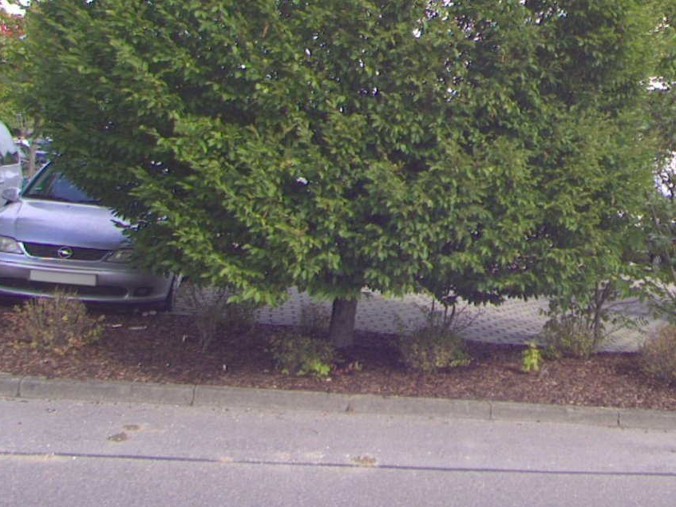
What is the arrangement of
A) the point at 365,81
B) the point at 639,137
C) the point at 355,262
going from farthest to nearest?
the point at 639,137 > the point at 355,262 > the point at 365,81

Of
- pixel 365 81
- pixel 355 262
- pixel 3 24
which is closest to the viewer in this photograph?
pixel 365 81

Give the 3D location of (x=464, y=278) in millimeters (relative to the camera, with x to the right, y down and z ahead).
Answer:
(903, 170, 5534)

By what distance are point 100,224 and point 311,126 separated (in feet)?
10.2

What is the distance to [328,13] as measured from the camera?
469cm

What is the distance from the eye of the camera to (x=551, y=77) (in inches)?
204

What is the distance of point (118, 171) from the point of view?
541 cm

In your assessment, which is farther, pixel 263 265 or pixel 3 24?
pixel 3 24

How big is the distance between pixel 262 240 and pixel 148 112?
0.99 m

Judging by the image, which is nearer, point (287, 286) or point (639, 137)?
point (287, 286)

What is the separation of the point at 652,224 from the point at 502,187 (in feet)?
6.91

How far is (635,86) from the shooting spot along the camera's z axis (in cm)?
587

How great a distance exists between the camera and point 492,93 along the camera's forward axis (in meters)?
4.88

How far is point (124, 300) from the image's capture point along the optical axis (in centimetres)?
719

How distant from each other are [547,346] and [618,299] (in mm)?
878

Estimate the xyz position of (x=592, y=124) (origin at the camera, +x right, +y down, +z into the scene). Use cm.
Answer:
(181, -89, 537)

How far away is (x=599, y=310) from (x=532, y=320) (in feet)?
9.71

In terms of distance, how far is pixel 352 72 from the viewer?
4.80 metres

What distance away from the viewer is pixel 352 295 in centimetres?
524

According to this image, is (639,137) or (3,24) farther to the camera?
(3,24)

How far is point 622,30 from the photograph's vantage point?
5094 millimetres

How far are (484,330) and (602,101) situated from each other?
4.03 meters

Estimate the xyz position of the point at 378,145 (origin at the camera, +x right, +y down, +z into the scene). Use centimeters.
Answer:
(26, -65, 493)
